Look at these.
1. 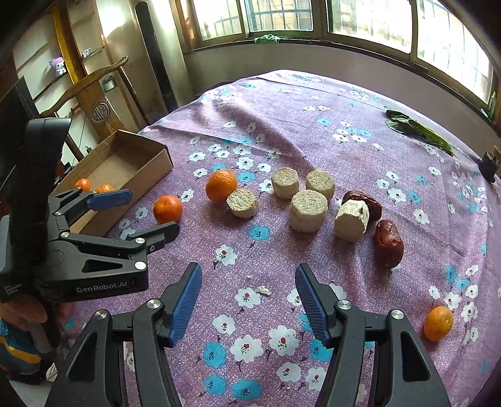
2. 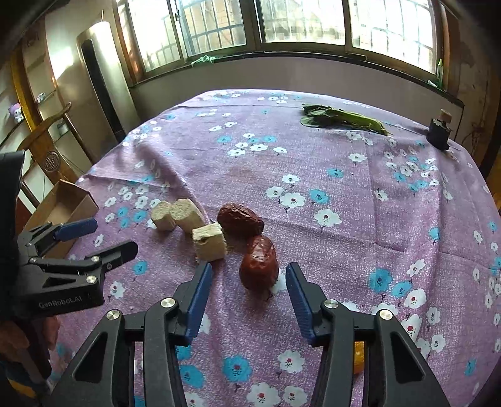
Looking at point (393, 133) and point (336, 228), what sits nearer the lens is point (336, 228).
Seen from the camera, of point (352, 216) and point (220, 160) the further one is point (220, 160).
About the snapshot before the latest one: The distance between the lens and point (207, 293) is 15.4 cm.
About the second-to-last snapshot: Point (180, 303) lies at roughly 7.8 cm from the camera.
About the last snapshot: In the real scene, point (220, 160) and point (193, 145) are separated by 8.7 cm, point to point.
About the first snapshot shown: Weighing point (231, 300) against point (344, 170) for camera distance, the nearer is point (231, 300).
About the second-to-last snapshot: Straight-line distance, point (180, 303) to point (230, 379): 9.1 cm.
